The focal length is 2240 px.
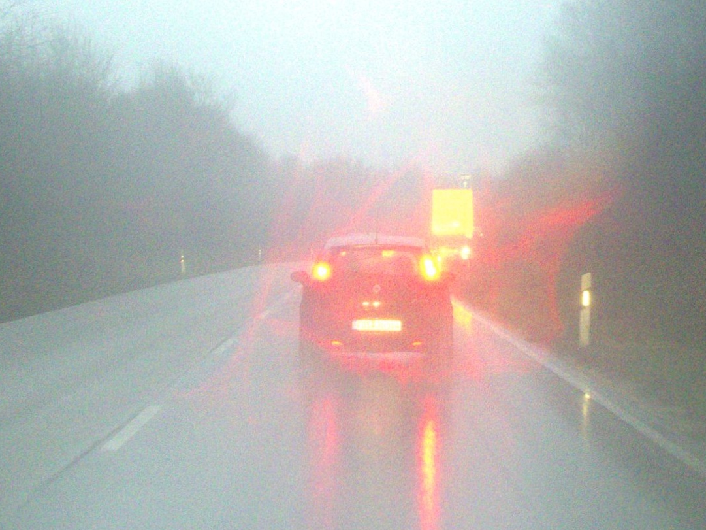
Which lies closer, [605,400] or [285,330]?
[285,330]

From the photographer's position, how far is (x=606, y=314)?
95.2 feet

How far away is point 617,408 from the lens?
28822 millimetres

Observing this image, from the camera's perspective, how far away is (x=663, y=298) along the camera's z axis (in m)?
28.8

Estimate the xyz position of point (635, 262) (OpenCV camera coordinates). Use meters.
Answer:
(3.67, -0.03, 29.00)

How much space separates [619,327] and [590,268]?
0.85m

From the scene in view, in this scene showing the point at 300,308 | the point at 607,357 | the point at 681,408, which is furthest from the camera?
the point at 607,357

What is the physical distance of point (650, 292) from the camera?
1143 inches

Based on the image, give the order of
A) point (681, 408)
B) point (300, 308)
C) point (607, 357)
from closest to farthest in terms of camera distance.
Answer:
point (681, 408) → point (300, 308) → point (607, 357)

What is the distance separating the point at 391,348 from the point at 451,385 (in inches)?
28.7

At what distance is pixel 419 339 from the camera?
2308 cm

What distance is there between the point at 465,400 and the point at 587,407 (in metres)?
6.17

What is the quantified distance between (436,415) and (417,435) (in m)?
0.29

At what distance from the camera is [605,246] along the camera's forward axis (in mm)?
28965

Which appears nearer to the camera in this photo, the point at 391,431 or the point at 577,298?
the point at 391,431

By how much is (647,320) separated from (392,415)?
22.8ft

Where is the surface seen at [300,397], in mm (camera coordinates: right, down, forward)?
(-535, 1349, 23021)

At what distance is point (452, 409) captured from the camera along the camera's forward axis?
75.8 feet

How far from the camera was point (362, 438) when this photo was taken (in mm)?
23017

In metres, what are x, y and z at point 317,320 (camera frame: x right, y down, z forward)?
(-0.37, 0.56, 23.02)

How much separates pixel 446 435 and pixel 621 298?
664cm

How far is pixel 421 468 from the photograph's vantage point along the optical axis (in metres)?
23.0

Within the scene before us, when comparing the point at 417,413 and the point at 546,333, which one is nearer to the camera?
the point at 417,413
